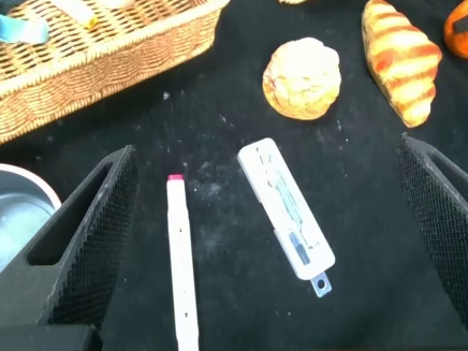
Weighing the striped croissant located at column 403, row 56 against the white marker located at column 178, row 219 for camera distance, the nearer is the white marker.
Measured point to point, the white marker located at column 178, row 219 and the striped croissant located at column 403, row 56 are 29 centimeters apart.
